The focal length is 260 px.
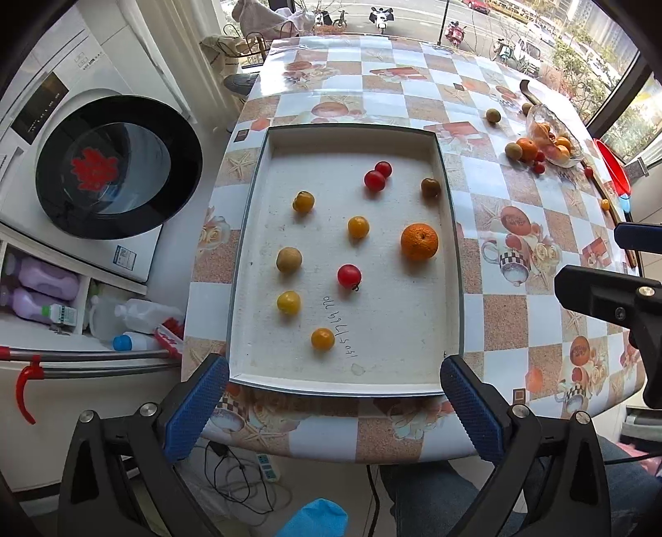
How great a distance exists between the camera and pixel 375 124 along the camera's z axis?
26.2cm

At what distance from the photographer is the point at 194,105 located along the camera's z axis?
0.823 meters

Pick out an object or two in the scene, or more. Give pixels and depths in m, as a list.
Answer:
- orange (419, 242): 0.226 m
- white tray (453, 264): 0.227 m

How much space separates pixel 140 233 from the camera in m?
0.645

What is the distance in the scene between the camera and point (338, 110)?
0.312 meters

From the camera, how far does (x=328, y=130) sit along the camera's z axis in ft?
0.895

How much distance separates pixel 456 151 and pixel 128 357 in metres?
0.686

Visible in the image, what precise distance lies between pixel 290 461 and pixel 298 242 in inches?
30.49

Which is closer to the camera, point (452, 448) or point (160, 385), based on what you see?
point (452, 448)

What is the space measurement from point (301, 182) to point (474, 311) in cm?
24.2

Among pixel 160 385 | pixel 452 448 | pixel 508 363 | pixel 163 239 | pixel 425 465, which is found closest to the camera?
pixel 452 448

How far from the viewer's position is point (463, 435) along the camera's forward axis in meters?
0.205

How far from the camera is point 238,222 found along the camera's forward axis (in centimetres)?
27.7

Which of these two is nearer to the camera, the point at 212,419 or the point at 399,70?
the point at 212,419

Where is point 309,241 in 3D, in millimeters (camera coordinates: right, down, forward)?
(-25, -42, 261)

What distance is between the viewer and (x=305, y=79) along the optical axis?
1.113 feet

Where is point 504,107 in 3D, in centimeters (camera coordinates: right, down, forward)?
(32.1, -32.9, 31.2)

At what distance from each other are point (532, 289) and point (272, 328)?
30.4cm
